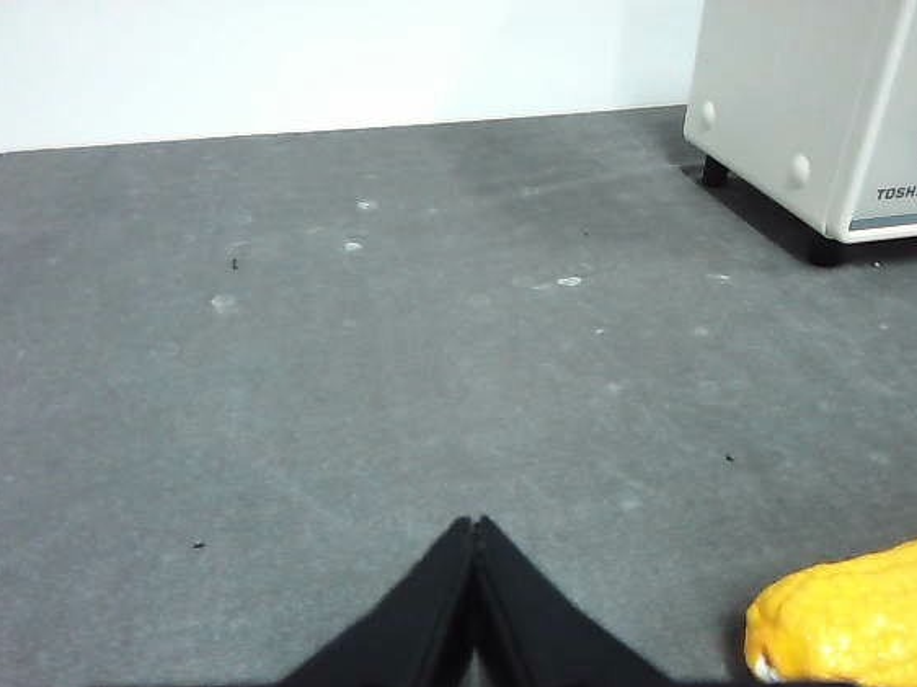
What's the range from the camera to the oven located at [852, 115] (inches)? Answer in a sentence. The image puts the oven located at [852, 115] at a depth of 15.9in.
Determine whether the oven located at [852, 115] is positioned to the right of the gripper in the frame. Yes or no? Yes.
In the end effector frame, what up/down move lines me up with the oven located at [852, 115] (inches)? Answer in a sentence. In the wrist camera image, the vertical offset of the oven located at [852, 115] from the gripper's pointing line is 2.8in up.
